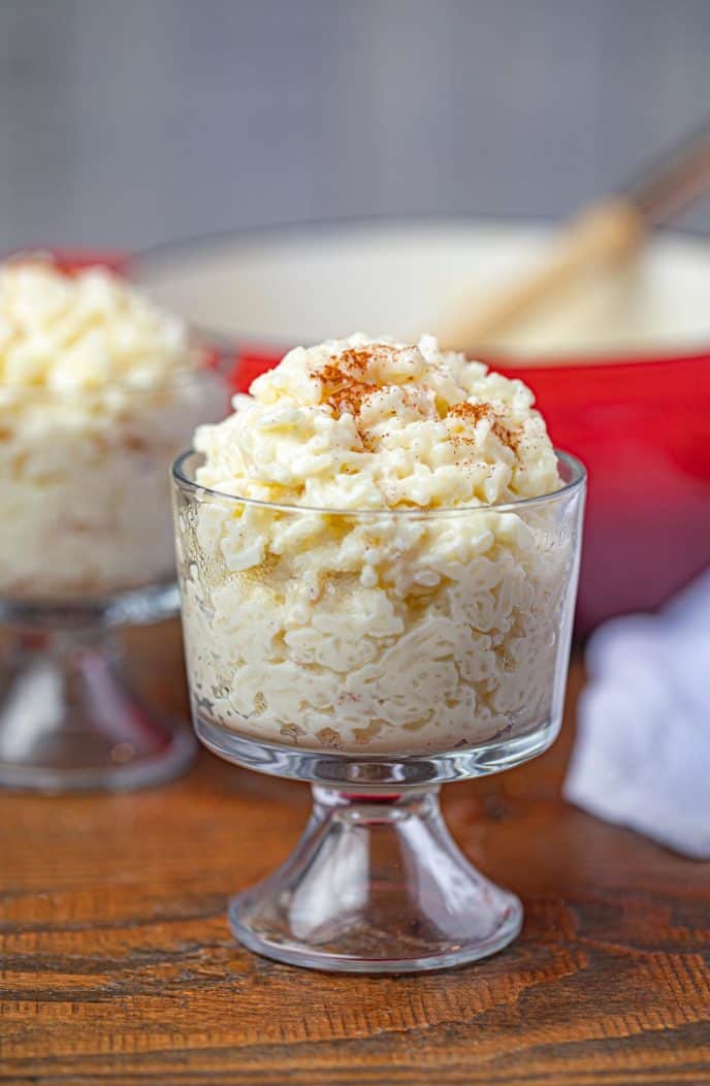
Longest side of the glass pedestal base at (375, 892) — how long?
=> 6 cm
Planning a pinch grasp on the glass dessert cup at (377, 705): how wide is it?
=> 10 cm
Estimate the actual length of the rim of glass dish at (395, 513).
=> 9 cm
